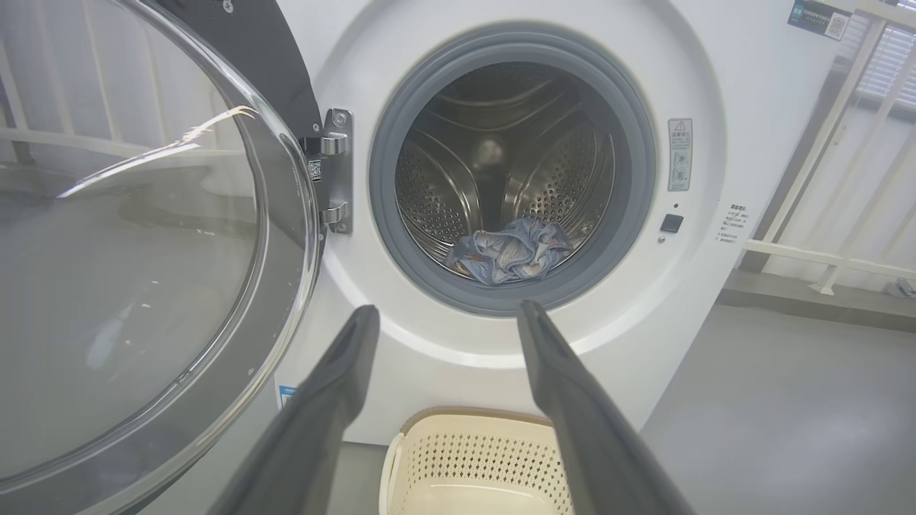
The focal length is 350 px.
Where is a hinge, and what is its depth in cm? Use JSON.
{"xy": [336, 172], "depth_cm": 38.7}
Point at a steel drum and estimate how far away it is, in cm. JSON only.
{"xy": [501, 157], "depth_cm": 72.8}
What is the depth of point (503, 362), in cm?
50.7
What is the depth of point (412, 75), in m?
0.356
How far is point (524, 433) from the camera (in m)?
0.544
